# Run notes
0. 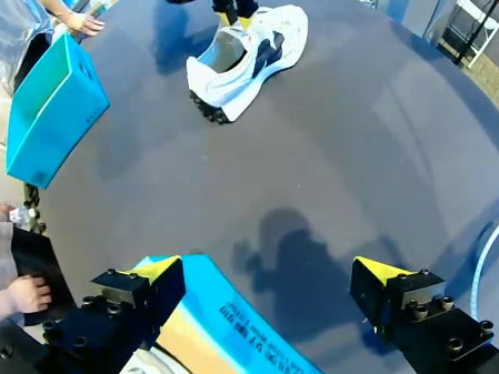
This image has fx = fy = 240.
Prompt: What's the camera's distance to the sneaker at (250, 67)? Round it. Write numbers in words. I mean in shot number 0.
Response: thirty-one centimetres

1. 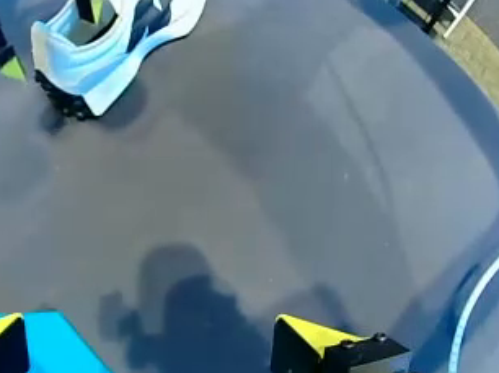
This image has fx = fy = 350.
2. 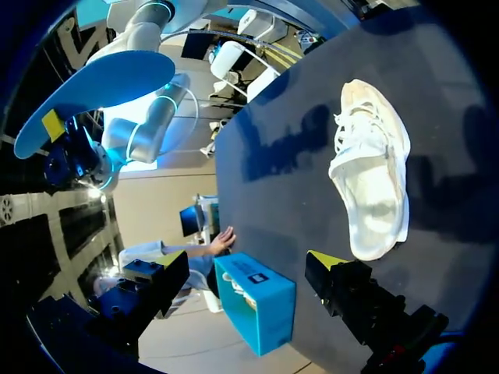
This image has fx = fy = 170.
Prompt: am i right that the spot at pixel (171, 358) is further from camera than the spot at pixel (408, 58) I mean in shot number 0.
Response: no

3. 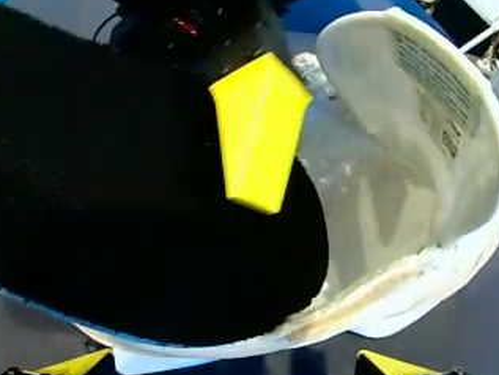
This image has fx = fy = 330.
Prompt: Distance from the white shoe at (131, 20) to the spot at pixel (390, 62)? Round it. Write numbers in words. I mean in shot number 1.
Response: thirty-five centimetres

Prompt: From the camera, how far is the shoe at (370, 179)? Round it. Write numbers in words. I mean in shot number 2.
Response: twenty-one centimetres

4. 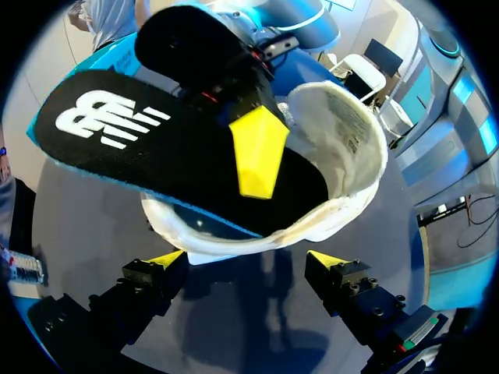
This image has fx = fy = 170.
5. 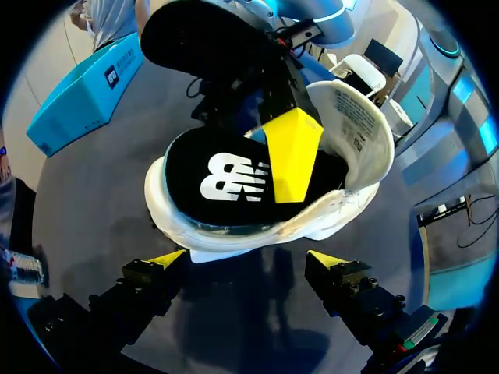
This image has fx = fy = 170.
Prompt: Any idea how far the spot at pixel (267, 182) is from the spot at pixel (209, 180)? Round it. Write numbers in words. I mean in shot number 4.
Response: three centimetres

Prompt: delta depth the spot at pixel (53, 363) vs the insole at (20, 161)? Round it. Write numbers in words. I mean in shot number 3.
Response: ten centimetres

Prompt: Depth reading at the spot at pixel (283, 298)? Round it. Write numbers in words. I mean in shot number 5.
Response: sixteen centimetres

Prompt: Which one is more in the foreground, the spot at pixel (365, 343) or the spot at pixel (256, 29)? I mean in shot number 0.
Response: the spot at pixel (365, 343)

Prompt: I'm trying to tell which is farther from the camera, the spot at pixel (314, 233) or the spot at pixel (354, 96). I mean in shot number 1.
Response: the spot at pixel (354, 96)

